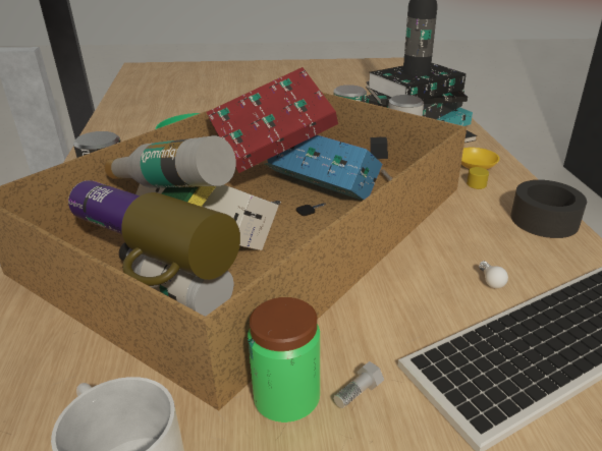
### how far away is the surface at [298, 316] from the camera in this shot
50.1cm.

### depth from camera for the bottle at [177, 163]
65.8cm.

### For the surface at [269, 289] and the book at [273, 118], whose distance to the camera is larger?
The book at [273, 118].

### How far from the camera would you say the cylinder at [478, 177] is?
93.6cm.

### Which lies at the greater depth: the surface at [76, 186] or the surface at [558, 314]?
The surface at [76, 186].

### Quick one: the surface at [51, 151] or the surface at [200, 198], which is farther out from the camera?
The surface at [51, 151].

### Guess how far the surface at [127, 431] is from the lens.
51.2cm.

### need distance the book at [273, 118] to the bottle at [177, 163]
26.2cm.

